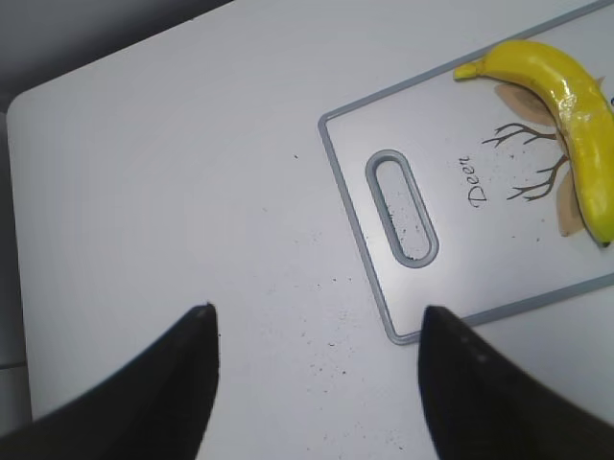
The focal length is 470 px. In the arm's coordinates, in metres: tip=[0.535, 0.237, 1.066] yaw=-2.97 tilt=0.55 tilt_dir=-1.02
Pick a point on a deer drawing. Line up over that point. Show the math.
Deer drawing: pixel (525, 104)
Where the gripper would land: (389, 304)
Offset right in the picture ≈ 0.118 m
Offset up in the picture ≈ 0.173 m
Picture right, in the arm's axes = (cos(yaw), sin(yaw)) = (cos(-2.97), sin(-2.97)) = (-0.985, -0.171)
Picture up, in the arm's axes = (-sin(yaw), cos(yaw)) = (0.171, -0.985)
Move = offset right × picture right + offset up × picture up = 0.118 × (-0.985, -0.171) + 0.173 × (0.171, -0.985) = (-0.087, -0.191) m
Goal = tip + move = (0.535, 0.237) + (-0.087, -0.191) = (0.448, 0.046) m
Distance to move = √((-0.087)² + (-0.191)²) = 0.210 m
Already lined up (within 0.02 m)? 0.210 ≥ 0.02, so no
